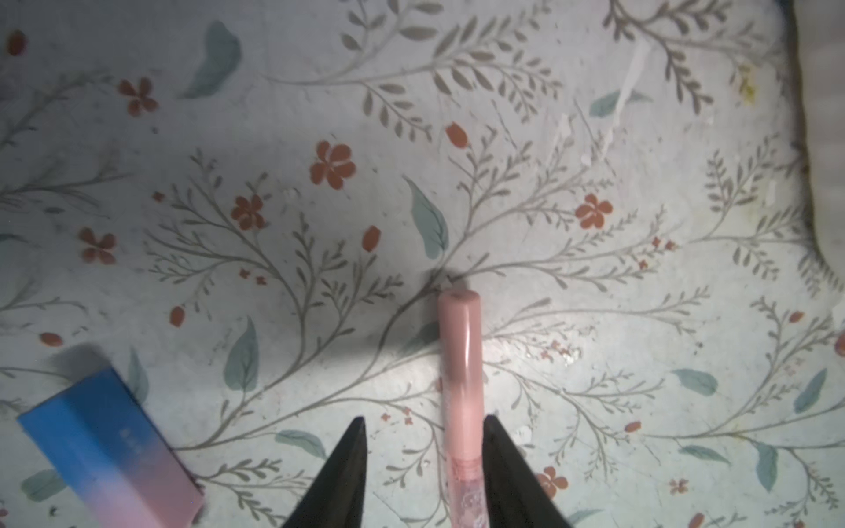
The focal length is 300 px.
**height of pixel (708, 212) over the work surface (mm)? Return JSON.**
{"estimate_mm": 0}

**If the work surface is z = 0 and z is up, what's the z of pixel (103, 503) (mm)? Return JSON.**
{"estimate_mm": 21}

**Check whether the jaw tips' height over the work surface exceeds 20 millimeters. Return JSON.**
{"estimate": true}

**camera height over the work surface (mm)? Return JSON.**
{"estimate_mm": 116}

